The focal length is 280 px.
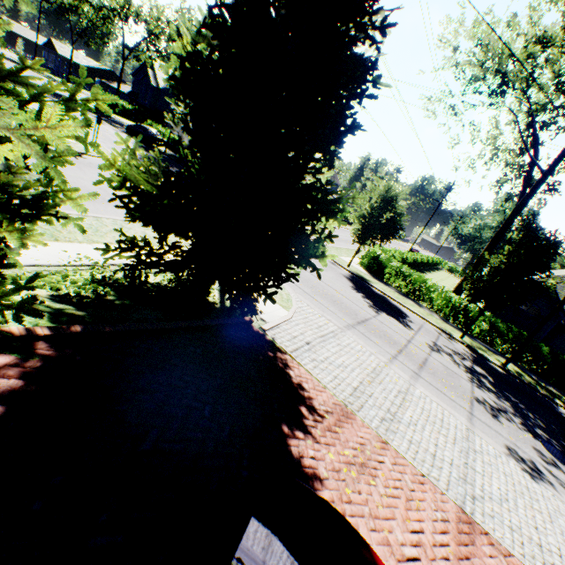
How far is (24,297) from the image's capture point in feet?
14.1

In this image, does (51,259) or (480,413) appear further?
(480,413)

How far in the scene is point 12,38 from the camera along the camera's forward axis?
73938 millimetres

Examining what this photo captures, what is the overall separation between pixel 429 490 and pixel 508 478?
3.03 metres

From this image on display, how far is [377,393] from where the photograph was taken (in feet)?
24.6

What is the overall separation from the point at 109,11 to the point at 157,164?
54.3 m

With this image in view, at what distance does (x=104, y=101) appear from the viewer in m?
3.19

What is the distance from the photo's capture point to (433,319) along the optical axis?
1752cm

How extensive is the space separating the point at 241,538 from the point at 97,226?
31.1 ft

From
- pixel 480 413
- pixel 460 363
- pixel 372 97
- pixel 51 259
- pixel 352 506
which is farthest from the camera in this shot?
pixel 460 363

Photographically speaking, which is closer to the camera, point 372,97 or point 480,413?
point 372,97

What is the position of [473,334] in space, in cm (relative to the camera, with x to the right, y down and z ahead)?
(1299, 351, 1920)

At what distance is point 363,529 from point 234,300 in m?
4.43

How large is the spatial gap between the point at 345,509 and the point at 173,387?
2983 mm

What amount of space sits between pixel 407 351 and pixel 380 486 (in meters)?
7.22

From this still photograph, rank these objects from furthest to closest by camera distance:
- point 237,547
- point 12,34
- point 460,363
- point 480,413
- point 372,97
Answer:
point 12,34, point 460,363, point 480,413, point 372,97, point 237,547

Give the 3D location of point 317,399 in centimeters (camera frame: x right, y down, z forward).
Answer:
(76, 254, 613)

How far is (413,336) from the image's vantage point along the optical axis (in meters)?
13.1

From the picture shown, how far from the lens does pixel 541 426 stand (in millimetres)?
10477

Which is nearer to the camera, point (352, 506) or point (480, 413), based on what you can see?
point (352, 506)

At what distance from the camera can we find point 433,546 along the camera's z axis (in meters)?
4.18

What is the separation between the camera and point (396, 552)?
12.3 ft

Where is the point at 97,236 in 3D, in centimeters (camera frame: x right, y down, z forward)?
(-536, -134, 818)
